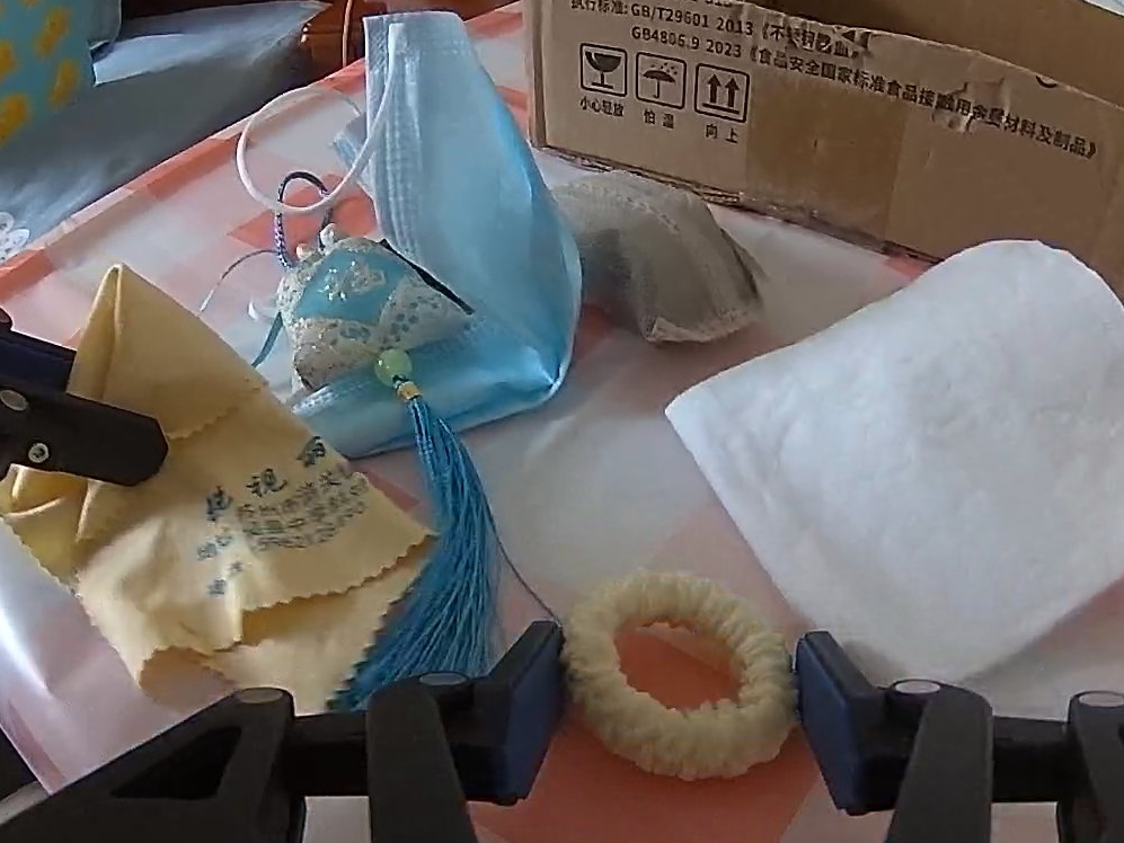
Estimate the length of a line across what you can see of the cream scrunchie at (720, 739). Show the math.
Real span ≈ 3.7 cm
Edges: (673, 776), (685, 575)
Apparent span = √((685 - 673)² + (776 - 575)²) = 201 px
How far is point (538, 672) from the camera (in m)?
0.12
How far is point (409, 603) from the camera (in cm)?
16.7
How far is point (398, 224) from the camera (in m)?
0.19
